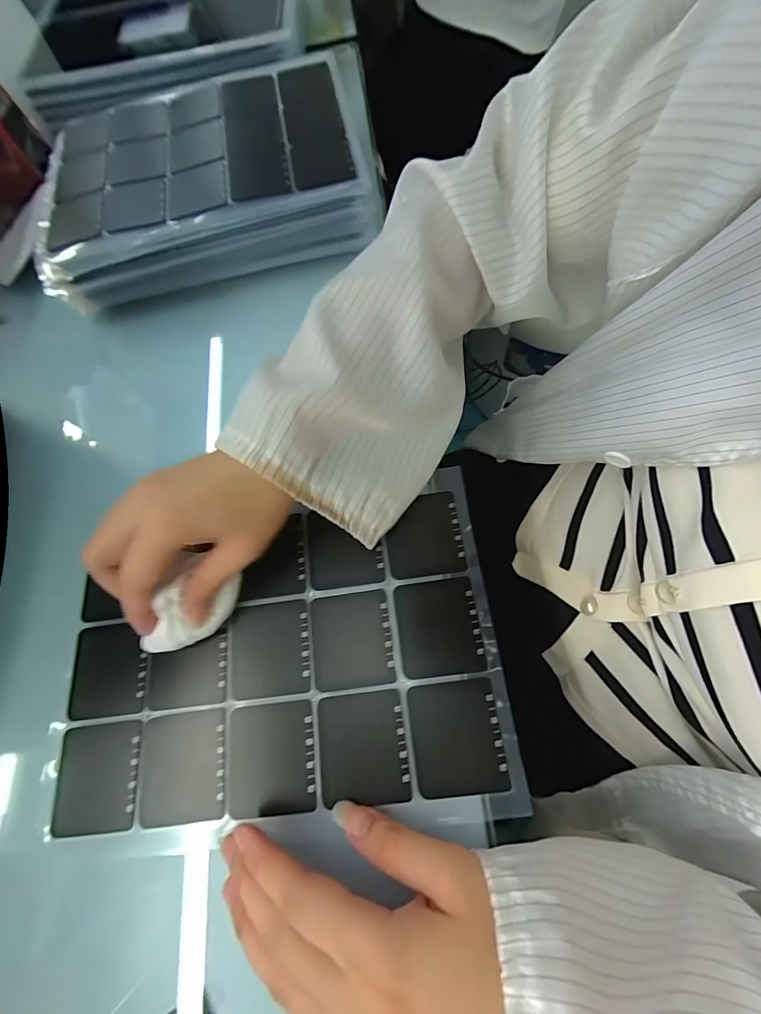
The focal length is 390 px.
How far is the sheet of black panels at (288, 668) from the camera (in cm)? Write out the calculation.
Edges: (54, 796), (530, 799)
Physical size: about 29.7 cm
Size in the image = sqrt((530 - 54)^2 + (799 - 796)^2) = 476 px
Distance from the camera = focal length * physical size / size in the image = 390 * 29.7 / 476 = 24.3 cm
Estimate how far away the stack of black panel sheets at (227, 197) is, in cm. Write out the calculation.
Edges: (38, 238), (374, 161)
Physical size: about 31.9 cm
Size in the image = sqrt((374 - 38)^2 + (238 - 161)^2) = 345 px
Distance from the camera = focal length * physical size / size in the image = 390 * 31.9 / 345 = 36.1 cm
